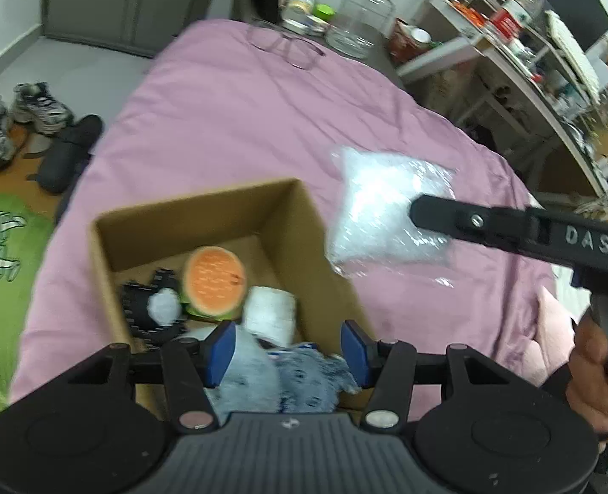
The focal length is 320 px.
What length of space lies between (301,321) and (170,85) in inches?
12.94

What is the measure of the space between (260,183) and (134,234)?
0.10 meters

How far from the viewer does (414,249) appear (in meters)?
0.16

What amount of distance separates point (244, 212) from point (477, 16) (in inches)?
37.35

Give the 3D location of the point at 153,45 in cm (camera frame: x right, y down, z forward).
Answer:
(-58.4, -80.2, 96.5)

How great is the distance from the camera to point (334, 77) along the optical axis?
506mm

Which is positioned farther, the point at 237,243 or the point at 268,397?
the point at 237,243

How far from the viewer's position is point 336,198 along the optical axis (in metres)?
0.38

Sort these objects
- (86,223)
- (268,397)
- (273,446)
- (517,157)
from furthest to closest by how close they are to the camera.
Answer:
1. (517,157)
2. (86,223)
3. (268,397)
4. (273,446)

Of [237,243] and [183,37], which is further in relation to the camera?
[183,37]

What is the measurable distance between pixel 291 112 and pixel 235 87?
0.09 metres

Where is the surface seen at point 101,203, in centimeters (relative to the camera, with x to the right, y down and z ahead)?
(-18.5, -4.0, 24.7)

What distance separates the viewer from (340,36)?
652 millimetres

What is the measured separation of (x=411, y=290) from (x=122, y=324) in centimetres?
31.5

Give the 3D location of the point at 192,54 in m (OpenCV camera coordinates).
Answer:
(-0.161, -0.286, 0.385)

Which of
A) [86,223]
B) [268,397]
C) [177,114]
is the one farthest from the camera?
[177,114]

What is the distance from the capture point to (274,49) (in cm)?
46.9

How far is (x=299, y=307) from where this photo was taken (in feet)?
0.92

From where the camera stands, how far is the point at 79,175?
2.091 feet

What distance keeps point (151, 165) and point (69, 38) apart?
128.8 centimetres

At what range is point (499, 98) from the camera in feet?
2.88

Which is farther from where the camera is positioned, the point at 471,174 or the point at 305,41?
the point at 471,174

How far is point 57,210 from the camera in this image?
606 millimetres
